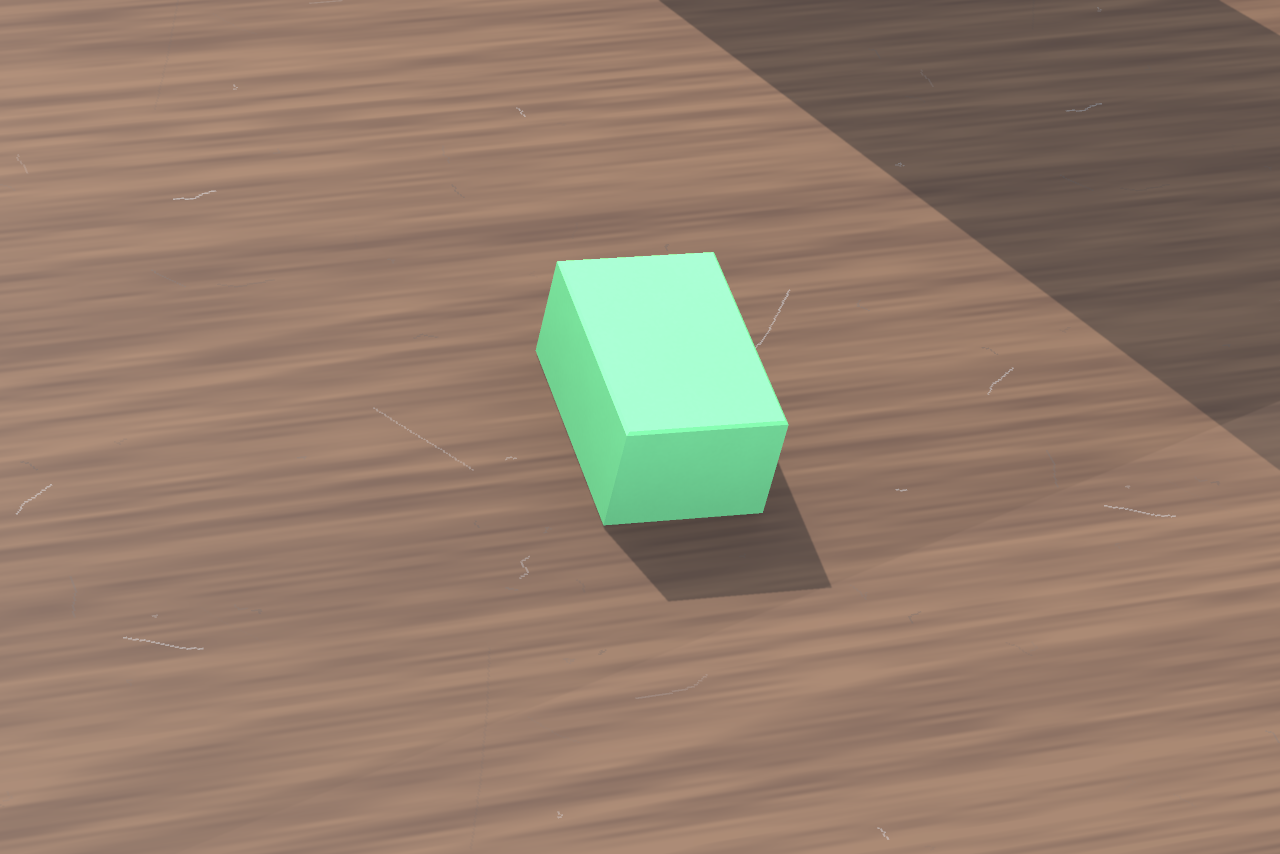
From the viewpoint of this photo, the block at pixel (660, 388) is 83.5 cm away.
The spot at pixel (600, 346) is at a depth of 84.0 cm.
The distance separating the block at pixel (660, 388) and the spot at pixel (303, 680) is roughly 8.5 cm.
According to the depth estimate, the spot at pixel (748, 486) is 84.4 cm from the camera.
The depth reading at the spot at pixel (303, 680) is 80.1 cm.
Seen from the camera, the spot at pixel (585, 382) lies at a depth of 84.4 cm.
